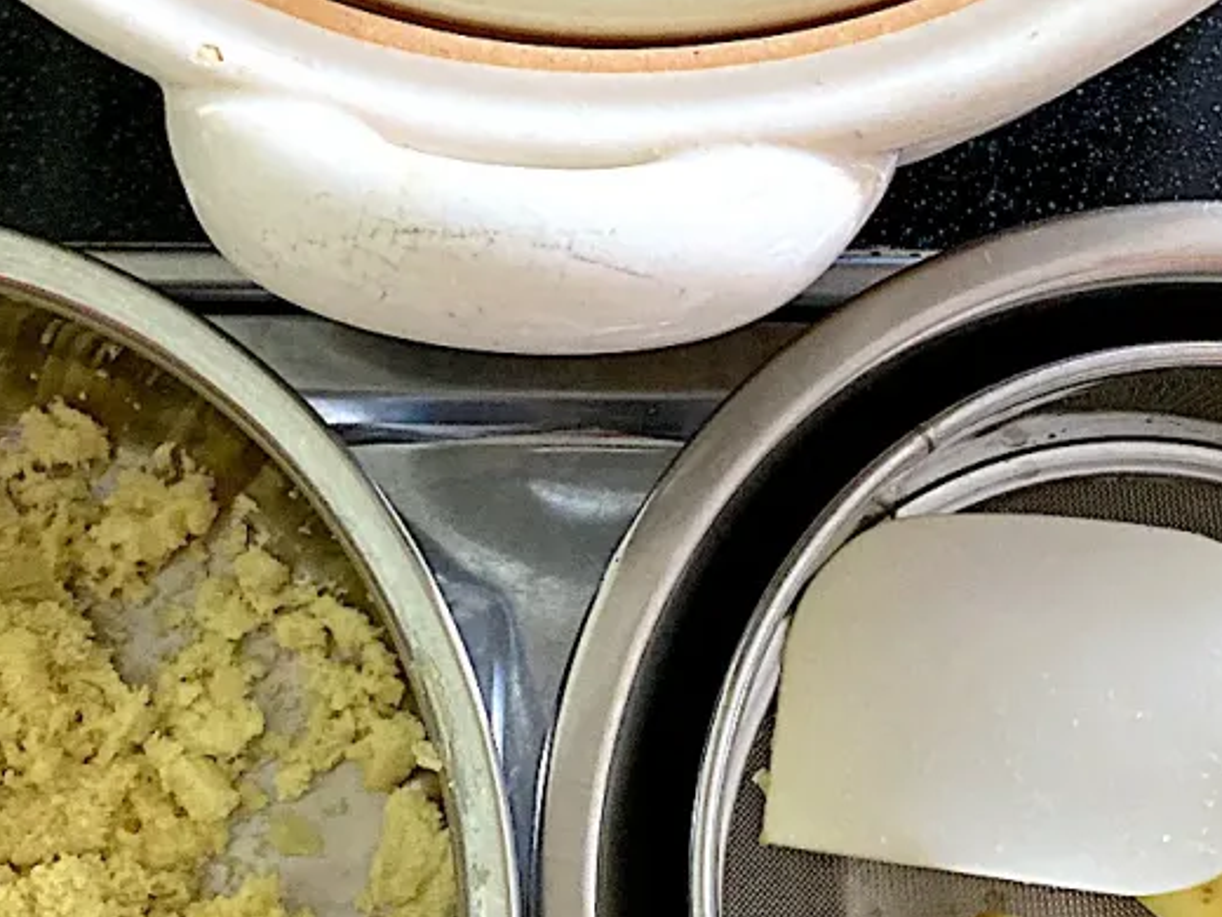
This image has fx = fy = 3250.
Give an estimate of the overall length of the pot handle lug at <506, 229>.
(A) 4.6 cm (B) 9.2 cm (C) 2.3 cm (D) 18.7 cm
B
